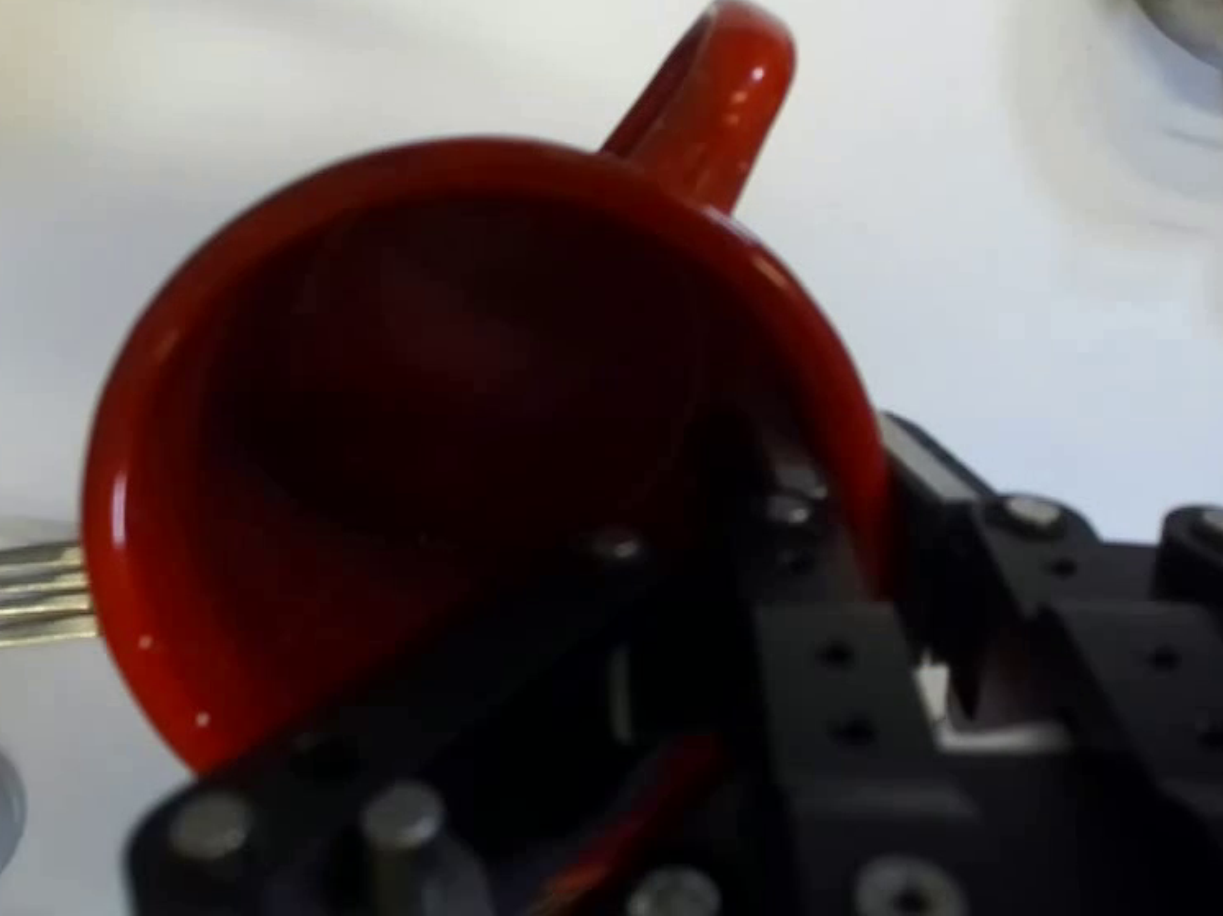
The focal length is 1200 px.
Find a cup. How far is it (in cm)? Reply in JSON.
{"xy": [436, 353], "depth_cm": 18.4}
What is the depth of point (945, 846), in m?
0.074
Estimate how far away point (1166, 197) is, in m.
0.345
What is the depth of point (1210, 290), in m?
0.354
